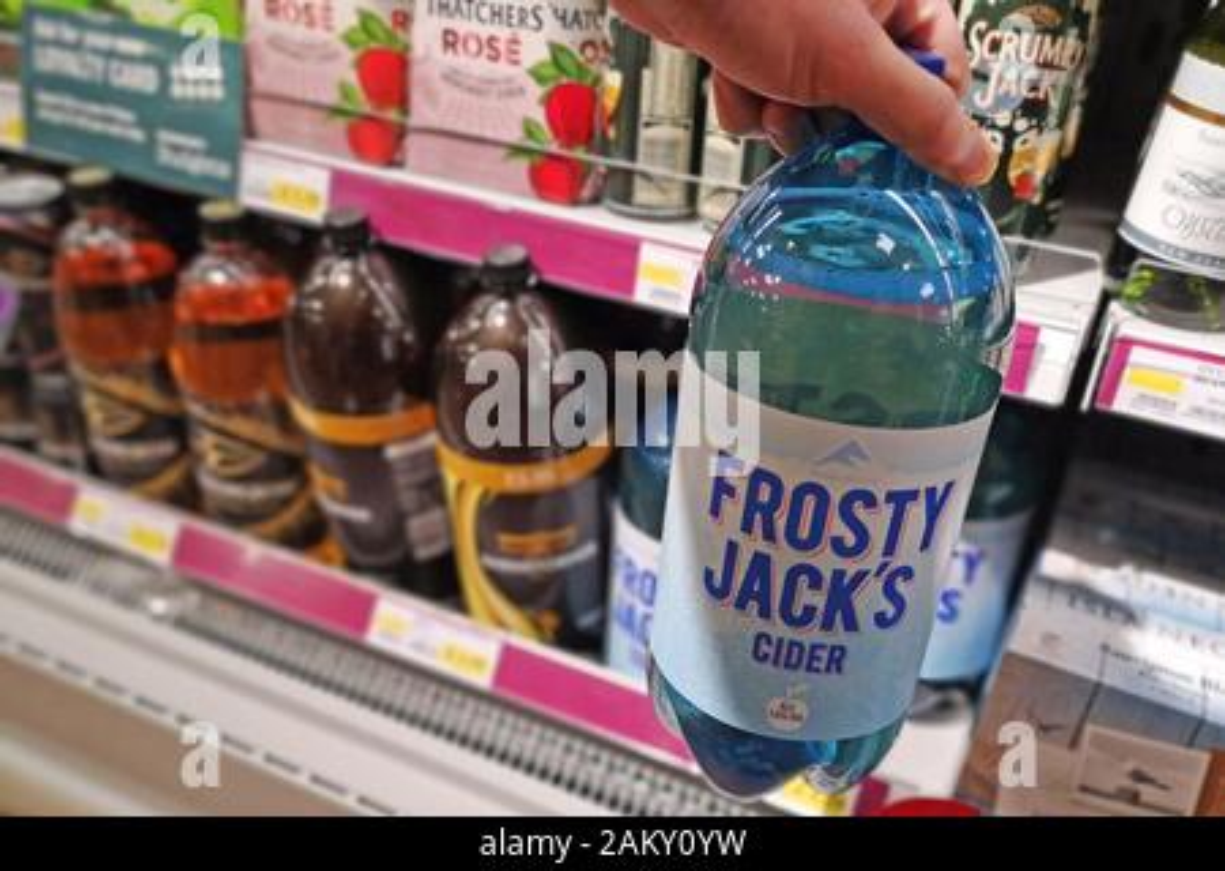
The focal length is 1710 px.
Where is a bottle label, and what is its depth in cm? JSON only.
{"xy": [807, 567], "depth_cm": 75.7}
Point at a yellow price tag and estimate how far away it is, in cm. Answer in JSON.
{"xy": [126, 526], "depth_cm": 124.8}
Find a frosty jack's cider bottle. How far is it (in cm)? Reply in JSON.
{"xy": [826, 461], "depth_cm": 73.6}
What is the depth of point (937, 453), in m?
0.74
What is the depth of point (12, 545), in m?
1.34
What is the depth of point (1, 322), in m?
1.25
